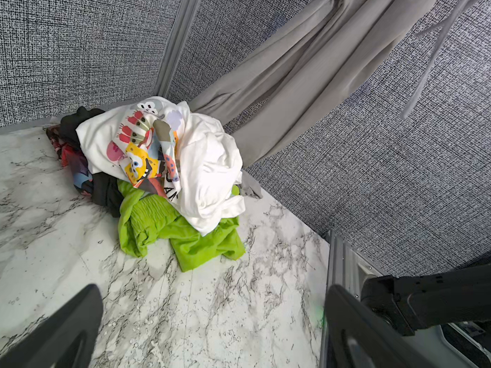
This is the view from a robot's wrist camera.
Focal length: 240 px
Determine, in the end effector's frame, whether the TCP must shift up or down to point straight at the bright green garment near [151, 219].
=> down
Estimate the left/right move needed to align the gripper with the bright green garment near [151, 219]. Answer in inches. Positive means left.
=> 3.9
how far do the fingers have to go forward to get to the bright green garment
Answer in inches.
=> 9.9
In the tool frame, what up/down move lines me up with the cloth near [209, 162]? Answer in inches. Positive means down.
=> 4.1
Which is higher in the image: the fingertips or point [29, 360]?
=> the fingertips
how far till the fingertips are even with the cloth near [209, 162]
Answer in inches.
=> 12.5
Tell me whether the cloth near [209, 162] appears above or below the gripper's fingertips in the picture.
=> above
